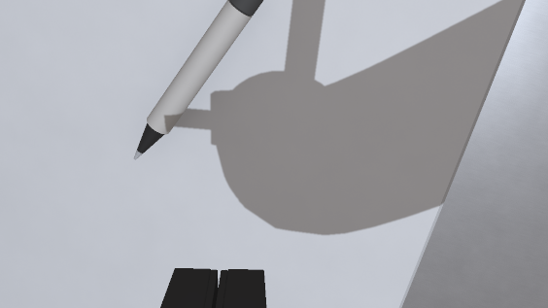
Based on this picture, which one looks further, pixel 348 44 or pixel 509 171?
pixel 509 171

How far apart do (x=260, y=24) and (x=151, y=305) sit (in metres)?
0.209

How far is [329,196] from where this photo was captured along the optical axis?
1.082 feet

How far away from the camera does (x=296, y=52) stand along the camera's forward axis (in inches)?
12.00

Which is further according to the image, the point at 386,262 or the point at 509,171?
the point at 509,171

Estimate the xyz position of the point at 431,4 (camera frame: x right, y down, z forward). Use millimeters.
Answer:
(81, -77, 282)

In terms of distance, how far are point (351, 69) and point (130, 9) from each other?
0.130 metres

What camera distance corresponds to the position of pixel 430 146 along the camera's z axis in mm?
307

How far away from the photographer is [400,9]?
11.25 inches

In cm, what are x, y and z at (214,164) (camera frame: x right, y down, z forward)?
(-3.6, 0.7, 33.9)

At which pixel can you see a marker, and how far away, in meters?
(201,63), 0.302 meters

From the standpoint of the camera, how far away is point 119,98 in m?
0.337

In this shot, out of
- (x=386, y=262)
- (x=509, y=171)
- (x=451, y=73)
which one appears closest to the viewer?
(x=451, y=73)

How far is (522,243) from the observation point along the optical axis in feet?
3.274

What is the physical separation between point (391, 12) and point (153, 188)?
18.0 cm

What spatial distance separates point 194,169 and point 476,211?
78.0 centimetres

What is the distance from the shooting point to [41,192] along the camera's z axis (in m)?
0.372

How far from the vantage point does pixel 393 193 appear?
0.321m
